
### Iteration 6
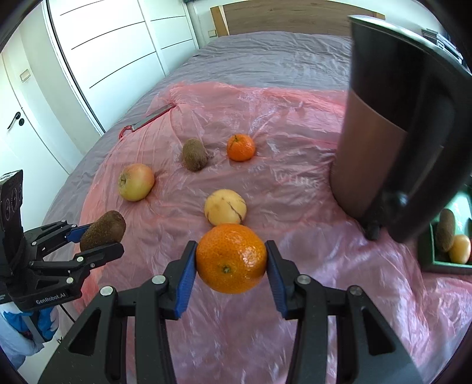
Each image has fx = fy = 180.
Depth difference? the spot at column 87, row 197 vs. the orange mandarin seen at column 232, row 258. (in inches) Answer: It's 9.6 inches deeper.
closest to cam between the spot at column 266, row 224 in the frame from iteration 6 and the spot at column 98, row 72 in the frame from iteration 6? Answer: Pretty sure it's the spot at column 266, row 224 in the frame from iteration 6.

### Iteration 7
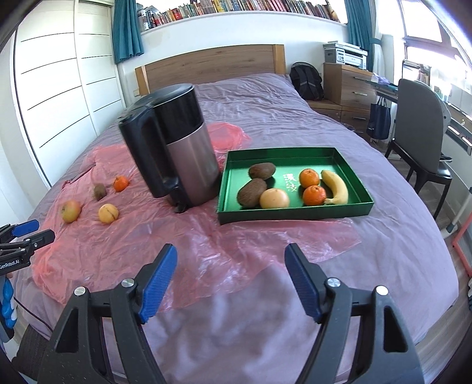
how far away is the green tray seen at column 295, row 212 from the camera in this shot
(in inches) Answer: Depth: 11.3 inches.
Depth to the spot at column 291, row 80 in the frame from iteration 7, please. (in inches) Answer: Around 56.1 inches.
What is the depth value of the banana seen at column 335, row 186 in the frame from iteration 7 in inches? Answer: Maybe 12.4 inches.
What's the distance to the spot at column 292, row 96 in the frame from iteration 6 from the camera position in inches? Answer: Roughly 14.0 inches.
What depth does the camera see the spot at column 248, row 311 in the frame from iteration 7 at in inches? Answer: 7.5 inches or so.
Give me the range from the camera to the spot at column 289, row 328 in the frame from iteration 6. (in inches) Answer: I'd say 5.4 inches.
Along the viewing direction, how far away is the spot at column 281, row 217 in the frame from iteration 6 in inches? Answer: Approximately 8.8 inches.
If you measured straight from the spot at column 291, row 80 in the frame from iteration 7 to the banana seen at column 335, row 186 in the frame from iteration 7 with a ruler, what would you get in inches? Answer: About 63.8 inches apart.
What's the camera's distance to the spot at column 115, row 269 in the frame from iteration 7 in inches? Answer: Close to 10.0 inches.
